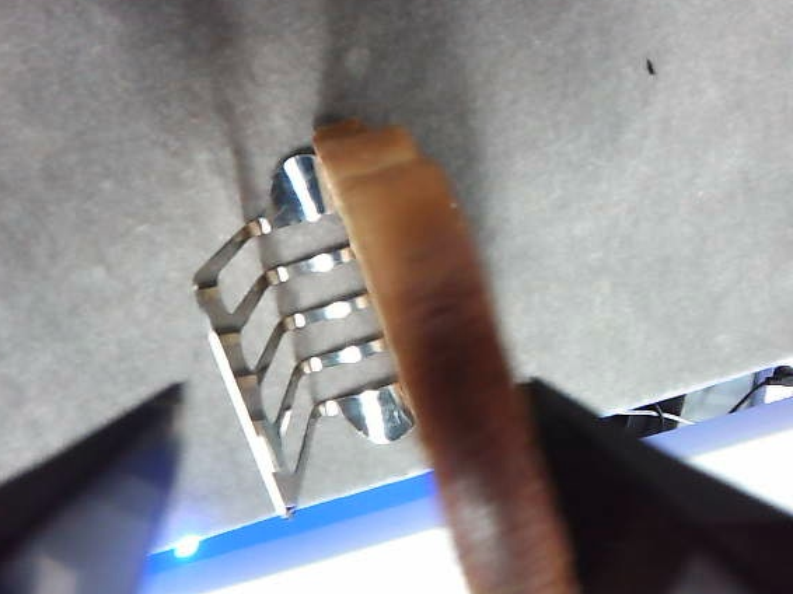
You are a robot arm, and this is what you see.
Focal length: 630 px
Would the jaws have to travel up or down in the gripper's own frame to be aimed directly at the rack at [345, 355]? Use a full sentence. In gripper coordinates, pointing straight at the rack at [345, 355] requires the gripper to move down.
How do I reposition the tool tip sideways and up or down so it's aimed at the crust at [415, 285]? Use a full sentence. You point straight at the crust at [415, 285] after moving 0.9 centimetres right and 3.5 centimetres up.
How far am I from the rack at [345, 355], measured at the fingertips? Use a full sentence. Right now, the rack at [345, 355] is 11.2 centimetres from the gripper tips.
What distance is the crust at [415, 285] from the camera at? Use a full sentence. Along the camera's viewing axis, the crust at [415, 285] is 9.8 centimetres out.
